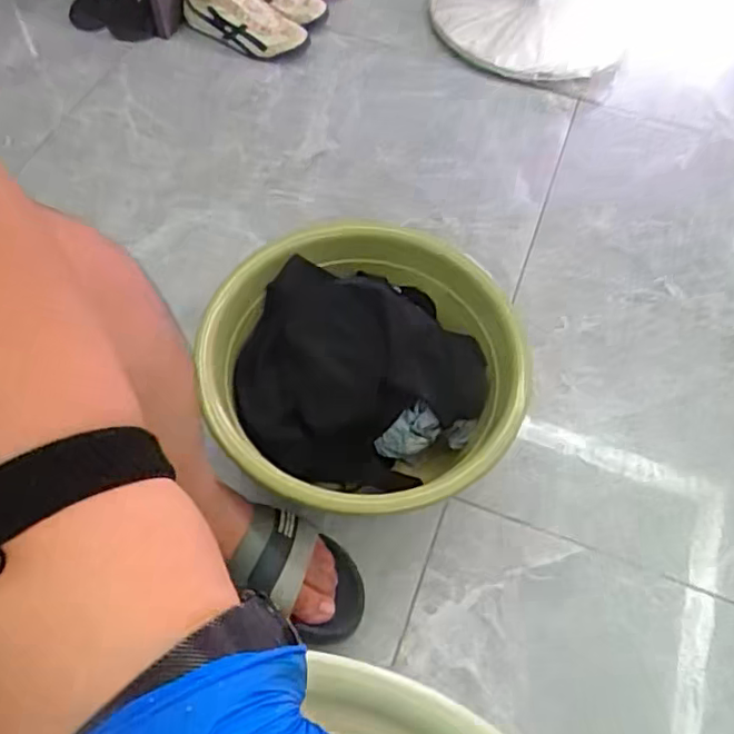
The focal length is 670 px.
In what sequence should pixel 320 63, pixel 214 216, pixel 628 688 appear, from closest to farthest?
pixel 628 688
pixel 214 216
pixel 320 63

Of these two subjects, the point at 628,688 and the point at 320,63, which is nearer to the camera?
the point at 628,688

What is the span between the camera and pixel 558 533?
2.705 ft

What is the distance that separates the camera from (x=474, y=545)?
2.659ft

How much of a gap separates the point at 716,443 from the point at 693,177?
0.477 meters

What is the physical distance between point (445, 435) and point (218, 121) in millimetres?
688

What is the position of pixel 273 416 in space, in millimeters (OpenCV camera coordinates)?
(-110, 58, 782)

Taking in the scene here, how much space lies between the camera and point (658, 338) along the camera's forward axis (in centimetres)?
97.6

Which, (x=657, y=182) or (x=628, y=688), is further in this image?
(x=657, y=182)

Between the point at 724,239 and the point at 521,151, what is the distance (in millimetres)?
348

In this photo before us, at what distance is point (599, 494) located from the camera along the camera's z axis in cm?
85.2

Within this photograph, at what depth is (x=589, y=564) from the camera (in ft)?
2.654

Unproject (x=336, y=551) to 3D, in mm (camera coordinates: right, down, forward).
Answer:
(-36, 219, 795)

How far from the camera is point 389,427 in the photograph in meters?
0.799

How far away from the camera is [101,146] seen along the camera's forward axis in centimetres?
113.2

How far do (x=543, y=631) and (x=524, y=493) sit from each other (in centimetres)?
16.1

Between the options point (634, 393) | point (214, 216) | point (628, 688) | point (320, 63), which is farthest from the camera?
point (320, 63)

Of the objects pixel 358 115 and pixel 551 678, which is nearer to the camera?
pixel 551 678

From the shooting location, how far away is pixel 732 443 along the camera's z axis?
35.15 inches

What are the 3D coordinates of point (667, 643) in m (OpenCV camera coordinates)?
(0.343, 0.315, 0.763)

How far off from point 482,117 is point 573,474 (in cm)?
62.9

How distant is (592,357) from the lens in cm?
95.8

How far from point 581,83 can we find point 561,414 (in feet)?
2.114
